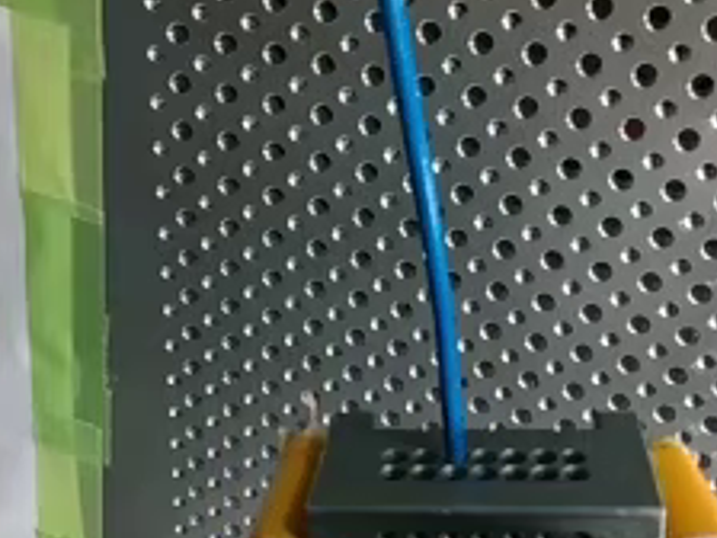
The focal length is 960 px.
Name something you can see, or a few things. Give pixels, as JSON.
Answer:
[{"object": "connector", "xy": [484, 494]}, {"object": "blue cable", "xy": [424, 206]}]

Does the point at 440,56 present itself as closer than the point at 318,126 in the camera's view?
Yes

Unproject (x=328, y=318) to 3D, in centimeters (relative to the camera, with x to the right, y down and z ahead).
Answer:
(-1.4, 2.2, 43.6)

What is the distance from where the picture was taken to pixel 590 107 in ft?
1.154

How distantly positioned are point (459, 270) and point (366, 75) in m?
0.087

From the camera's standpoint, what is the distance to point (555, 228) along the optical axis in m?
0.379

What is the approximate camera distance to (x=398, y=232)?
40.3 centimetres

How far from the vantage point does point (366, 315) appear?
42.7cm

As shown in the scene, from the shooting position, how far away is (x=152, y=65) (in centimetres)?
40.6

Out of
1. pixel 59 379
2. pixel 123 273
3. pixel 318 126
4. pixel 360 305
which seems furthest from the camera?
pixel 59 379

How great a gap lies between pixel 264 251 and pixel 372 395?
0.084m

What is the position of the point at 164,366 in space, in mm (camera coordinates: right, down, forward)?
(-93, 48, 482)

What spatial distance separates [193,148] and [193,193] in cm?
2.1

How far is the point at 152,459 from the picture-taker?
0.517 m

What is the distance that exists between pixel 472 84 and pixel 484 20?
0.024m

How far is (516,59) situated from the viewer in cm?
35.4

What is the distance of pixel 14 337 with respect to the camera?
0.510 m

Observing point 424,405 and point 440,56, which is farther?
point 424,405
